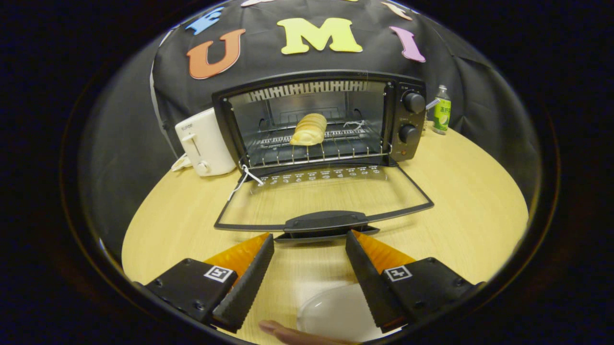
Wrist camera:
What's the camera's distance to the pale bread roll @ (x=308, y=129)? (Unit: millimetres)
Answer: 210 mm
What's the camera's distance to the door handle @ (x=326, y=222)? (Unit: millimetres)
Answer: 142 mm
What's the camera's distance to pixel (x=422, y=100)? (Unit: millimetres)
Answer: 159 mm
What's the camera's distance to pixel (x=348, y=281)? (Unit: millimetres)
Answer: 122 mm
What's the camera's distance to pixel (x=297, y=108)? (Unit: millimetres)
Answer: 381 mm
